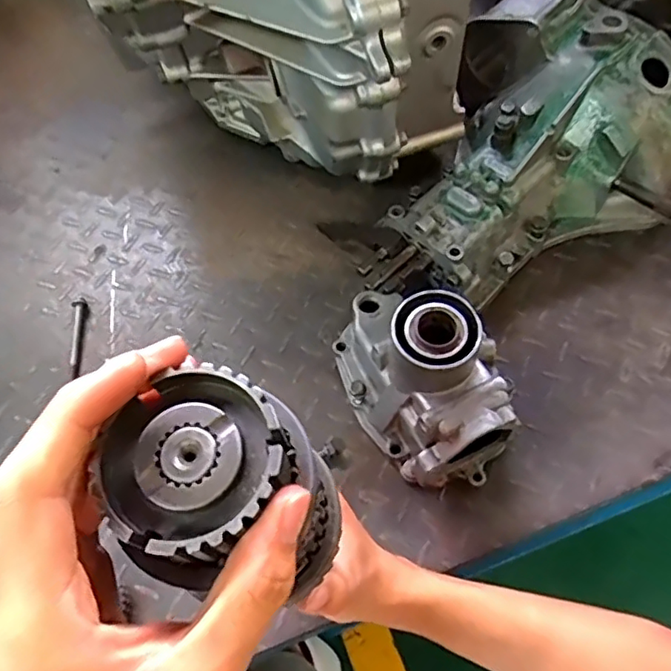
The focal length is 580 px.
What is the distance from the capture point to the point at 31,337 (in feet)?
2.002

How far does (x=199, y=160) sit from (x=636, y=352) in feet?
1.778

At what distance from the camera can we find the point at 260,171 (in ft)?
2.325

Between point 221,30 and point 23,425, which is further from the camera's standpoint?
point 23,425

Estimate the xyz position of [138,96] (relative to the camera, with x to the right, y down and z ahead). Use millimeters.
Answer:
(-266, -323, 787)

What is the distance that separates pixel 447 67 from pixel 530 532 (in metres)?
0.412

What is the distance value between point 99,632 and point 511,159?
0.535 m

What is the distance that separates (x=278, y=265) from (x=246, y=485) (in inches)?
18.59

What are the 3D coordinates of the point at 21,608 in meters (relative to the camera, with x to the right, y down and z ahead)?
(-0.077, 0.067, 0.142)

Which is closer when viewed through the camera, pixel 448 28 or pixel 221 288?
pixel 448 28

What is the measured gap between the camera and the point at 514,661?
397 mm

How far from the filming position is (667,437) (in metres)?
0.508

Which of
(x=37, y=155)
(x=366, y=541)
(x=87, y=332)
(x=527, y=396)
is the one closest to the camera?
(x=366, y=541)

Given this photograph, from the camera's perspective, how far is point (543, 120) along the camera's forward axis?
22.40 inches

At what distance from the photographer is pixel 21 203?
2.308 ft

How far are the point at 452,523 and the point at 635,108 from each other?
1.346 feet

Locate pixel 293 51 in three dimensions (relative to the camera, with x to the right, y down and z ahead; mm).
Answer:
(-34, -228, 467)

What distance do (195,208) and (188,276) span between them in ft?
0.334

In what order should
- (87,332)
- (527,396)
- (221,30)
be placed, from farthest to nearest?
1. (87,332)
2. (527,396)
3. (221,30)

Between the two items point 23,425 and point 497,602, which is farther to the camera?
point 23,425

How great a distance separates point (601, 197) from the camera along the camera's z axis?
590 millimetres

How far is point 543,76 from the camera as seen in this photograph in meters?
0.565

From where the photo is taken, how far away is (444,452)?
436 millimetres
